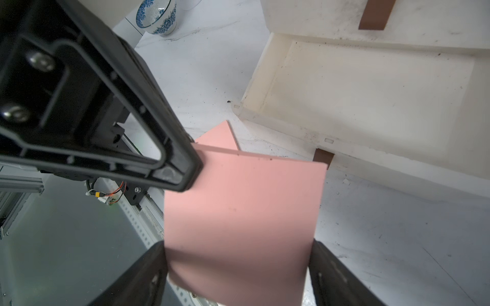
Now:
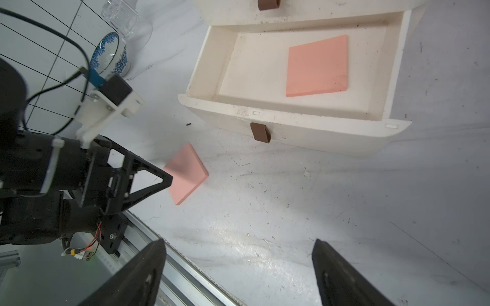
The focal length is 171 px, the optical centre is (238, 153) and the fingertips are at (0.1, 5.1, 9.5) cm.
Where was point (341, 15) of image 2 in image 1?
[444, 45]
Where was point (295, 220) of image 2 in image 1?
[325, 222]
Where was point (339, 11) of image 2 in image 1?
[445, 40]
